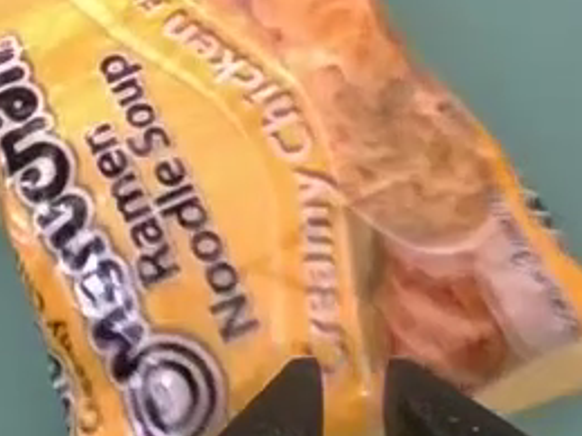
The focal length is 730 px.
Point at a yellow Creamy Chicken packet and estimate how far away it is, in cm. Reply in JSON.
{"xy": [248, 189], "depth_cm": 15.1}
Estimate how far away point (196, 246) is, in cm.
14.6
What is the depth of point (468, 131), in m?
0.176
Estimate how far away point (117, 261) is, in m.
0.146
